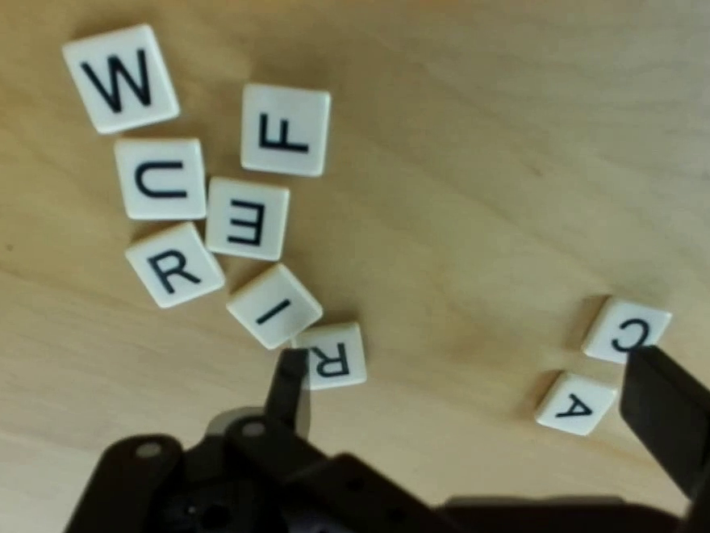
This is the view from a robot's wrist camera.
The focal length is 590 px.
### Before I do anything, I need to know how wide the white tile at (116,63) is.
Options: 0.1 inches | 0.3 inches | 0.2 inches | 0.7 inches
0.7 inches

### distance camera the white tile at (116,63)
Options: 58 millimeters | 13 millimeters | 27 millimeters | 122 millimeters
122 millimeters

